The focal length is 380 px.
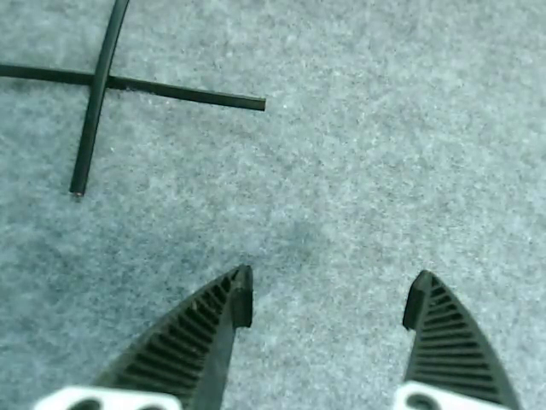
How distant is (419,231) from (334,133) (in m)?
0.058

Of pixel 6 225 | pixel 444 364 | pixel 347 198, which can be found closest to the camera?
pixel 444 364

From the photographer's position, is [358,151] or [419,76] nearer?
[358,151]

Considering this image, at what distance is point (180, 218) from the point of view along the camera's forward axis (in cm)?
15.2

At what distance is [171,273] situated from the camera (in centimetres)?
14.5

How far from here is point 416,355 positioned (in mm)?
88

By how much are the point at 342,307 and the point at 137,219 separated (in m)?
0.088

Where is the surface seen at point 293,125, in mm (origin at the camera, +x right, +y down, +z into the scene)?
(5, -37, 175)

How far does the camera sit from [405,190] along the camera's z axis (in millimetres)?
177

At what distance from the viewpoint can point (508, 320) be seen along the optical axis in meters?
0.170

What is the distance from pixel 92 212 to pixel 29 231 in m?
0.022

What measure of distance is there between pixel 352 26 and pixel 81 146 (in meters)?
0.144

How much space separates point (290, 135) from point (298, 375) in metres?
0.099

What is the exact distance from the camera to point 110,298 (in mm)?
139

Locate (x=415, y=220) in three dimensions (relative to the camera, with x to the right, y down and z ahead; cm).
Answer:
(6.0, 0.7, 17.4)

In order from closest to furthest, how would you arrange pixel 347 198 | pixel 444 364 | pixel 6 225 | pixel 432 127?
pixel 444 364
pixel 6 225
pixel 347 198
pixel 432 127

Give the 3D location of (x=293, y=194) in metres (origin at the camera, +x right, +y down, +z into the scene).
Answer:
(0.005, -0.005, 0.164)

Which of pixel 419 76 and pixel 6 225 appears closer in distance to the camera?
pixel 6 225

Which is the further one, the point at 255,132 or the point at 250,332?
the point at 255,132

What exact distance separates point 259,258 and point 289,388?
4.9 cm

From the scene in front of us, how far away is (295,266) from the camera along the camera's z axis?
0.510 feet

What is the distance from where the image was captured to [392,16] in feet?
0.688

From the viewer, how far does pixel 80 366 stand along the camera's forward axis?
131mm
